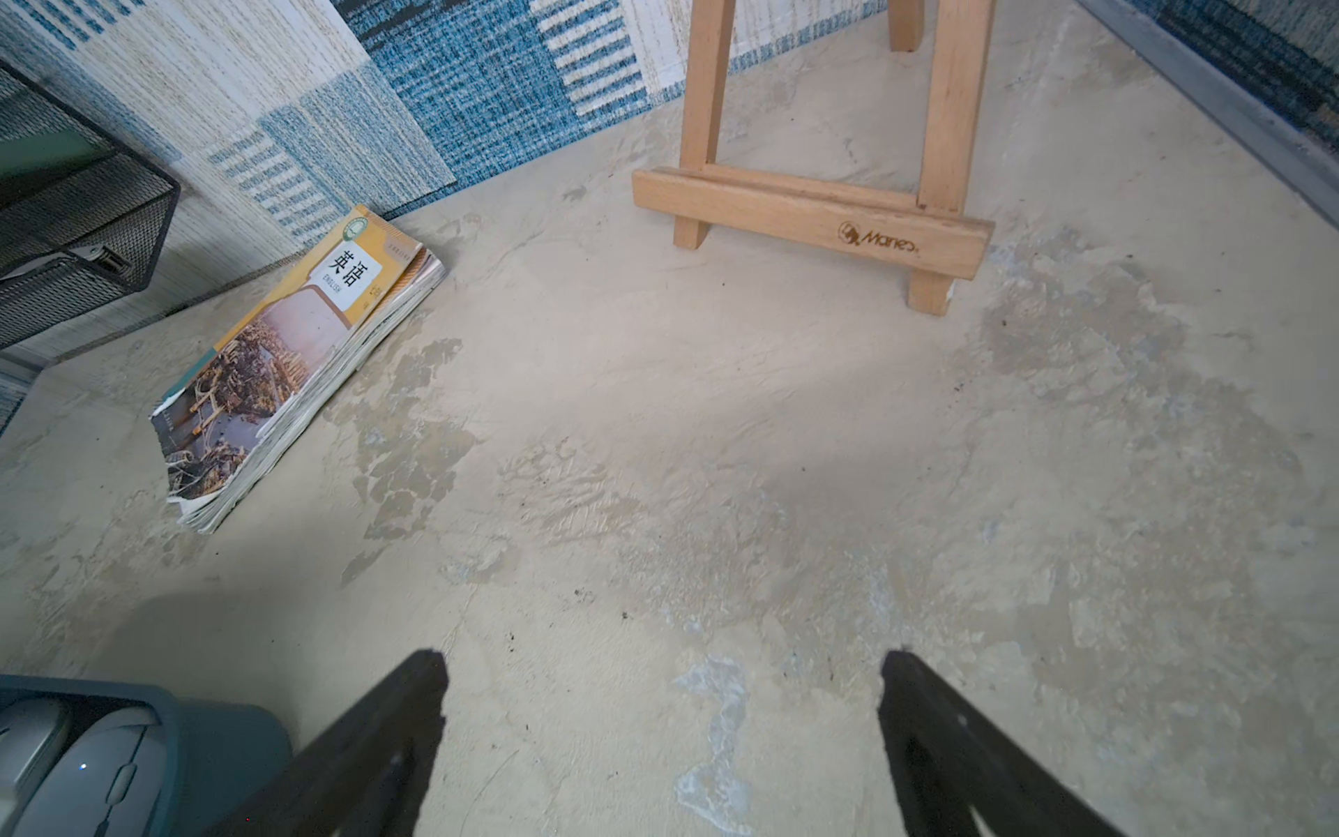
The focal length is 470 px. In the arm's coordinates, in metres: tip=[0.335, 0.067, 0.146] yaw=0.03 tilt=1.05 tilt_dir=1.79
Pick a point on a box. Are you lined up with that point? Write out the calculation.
Box: at (217, 732)
Spot straight below the gripper: (758, 709)
Error right in the image ~ -0.256 m
Error up in the image ~ -0.012 m
Image right, in the arm's axes = (cos(yaw), sin(yaw)) = (cos(0.03), sin(0.03)) = (1.000, 0.030)
Image up, in the arm's axes = (-sin(yaw), cos(yaw)) = (-0.030, 1.000)
Move = error right * image right + error up * image up = -0.256 * (1.000, 0.030) + (-0.012) * (-0.030, 1.000) = (-0.256, -0.020) m
Target = tip + move = (0.335, 0.067) + (-0.256, -0.020) = (0.079, 0.047) m
Length of the move = sqrt((-0.256)**2 + (-0.020)**2) = 0.257 m
Lined up (within 0.02 m)? 0.257 >= 0.02, so no
